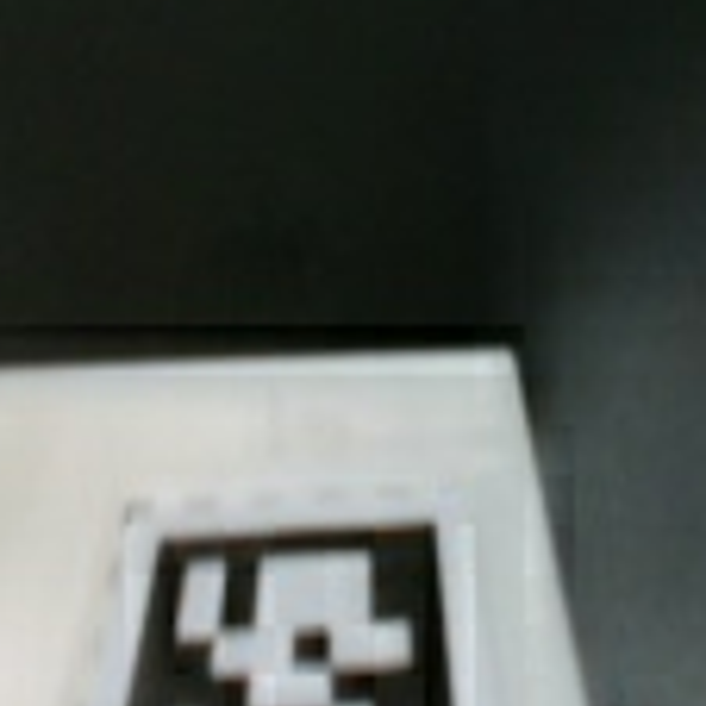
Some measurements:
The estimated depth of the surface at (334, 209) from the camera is 9.8 cm.
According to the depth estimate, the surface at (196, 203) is 9.9 cm from the camera.
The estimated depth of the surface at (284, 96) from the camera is 9.6 cm.
